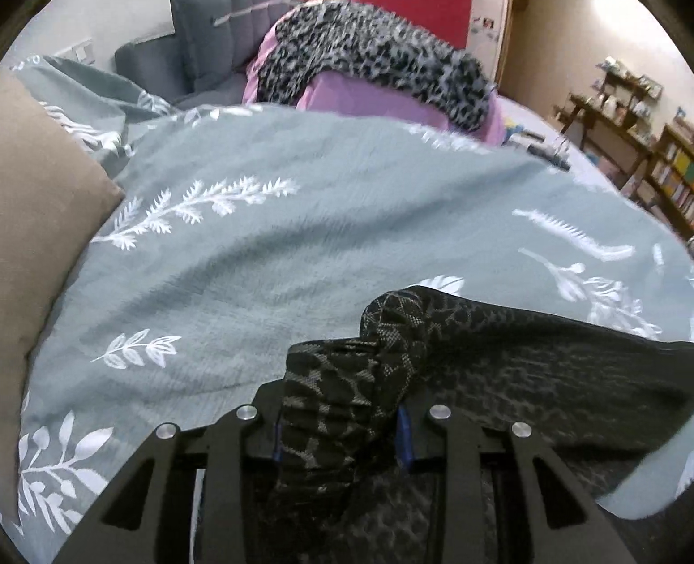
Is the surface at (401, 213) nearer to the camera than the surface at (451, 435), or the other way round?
surface at (451, 435)

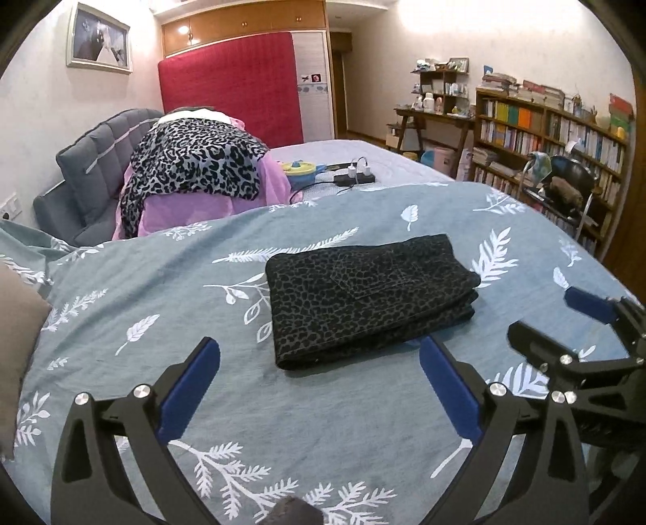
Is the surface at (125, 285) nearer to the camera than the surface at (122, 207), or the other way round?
surface at (125, 285)

